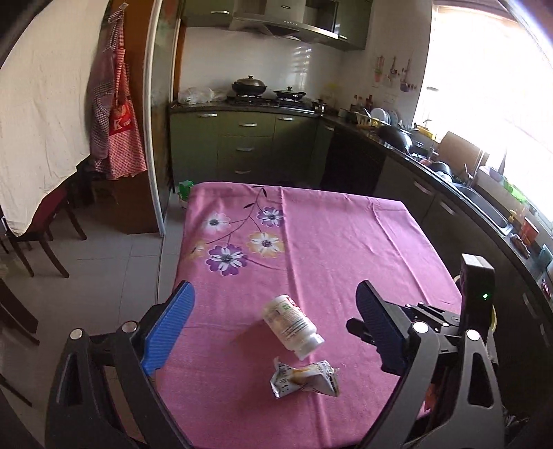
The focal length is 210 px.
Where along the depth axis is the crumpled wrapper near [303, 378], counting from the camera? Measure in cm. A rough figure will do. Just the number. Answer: 19
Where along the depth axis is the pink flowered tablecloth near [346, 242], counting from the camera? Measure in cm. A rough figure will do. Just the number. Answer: 45
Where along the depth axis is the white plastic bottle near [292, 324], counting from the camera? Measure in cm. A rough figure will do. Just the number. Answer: 24
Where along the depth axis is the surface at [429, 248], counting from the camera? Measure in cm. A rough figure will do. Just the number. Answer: 47
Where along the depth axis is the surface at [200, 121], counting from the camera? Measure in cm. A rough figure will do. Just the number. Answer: 147
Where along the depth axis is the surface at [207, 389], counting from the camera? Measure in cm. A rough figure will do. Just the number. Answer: 19
